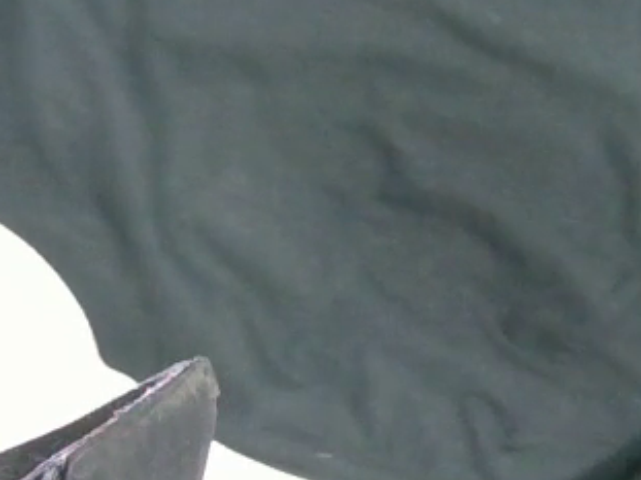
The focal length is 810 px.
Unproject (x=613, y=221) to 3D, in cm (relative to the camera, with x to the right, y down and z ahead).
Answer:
(12.6, -0.8, 33.6)

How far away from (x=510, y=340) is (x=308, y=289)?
0.092 metres

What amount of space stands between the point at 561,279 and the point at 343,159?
109 millimetres

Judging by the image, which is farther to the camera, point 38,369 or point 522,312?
point 38,369

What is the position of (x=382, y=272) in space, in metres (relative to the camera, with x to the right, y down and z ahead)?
(0.028, 0.015, 0.357)

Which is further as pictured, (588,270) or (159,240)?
(159,240)

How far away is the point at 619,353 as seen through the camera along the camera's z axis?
1.113 ft

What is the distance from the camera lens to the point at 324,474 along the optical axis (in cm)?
37.3

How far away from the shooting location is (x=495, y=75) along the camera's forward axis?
1.126ft

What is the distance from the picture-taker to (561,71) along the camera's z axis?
33.7 centimetres

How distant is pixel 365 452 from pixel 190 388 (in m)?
0.242

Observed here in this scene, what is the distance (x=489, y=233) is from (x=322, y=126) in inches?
3.40

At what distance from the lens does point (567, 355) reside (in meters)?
0.344

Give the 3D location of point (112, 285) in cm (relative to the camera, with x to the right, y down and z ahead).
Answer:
(-9.1, 2.1, 38.0)

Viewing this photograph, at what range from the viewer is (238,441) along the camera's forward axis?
1.236 ft

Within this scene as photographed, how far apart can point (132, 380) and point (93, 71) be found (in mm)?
139

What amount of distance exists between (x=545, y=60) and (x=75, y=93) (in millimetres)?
200

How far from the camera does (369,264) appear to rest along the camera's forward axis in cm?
35.8

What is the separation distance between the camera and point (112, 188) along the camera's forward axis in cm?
37.0

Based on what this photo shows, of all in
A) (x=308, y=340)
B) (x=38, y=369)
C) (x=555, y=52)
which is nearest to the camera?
(x=555, y=52)

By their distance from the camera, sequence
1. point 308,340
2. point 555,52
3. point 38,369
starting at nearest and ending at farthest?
point 555,52, point 308,340, point 38,369

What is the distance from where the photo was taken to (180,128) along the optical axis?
36.7 centimetres

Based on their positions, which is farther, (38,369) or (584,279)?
(38,369)
